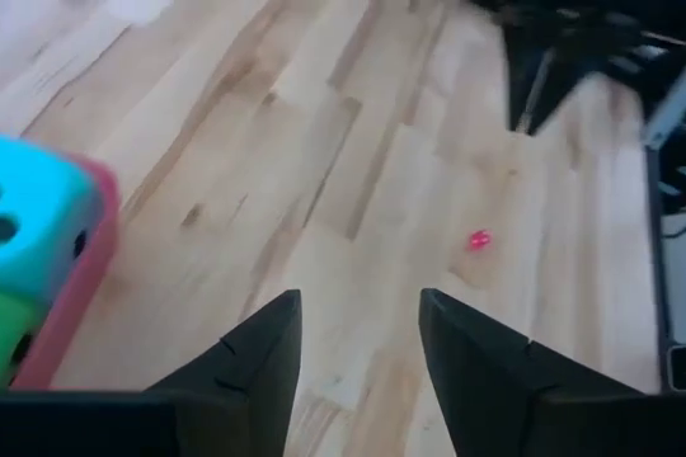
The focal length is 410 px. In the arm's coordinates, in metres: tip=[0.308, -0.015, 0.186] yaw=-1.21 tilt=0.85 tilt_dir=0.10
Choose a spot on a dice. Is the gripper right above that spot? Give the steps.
Dice: pixel (10, 208)
Where the gripper would land: (260, 384)
Offset right in the image ~ -0.146 m
Offset up in the image ~ 0.072 m
Image right, in the arm's axes = (cos(yaw), sin(yaw)) = (cos(-1.21), sin(-1.21)) = (0.353, -0.936)
Image up, in the arm's axes = (-sin(yaw), cos(yaw)) = (0.936, 0.353)
Move = offset right * image right + offset up * image up = -0.146 * (0.353, -0.936) + 0.072 * (0.936, 0.353) = (0.016, 0.162) m
Goal = tip + move = (0.308, -0.015) + (0.016, 0.162) = (0.324, 0.147) m
Distance to move = sqrt(0.016**2 + 0.162**2) = 0.163 m
Lined up (within 0.02 m)? 0.163 >= 0.02, so no
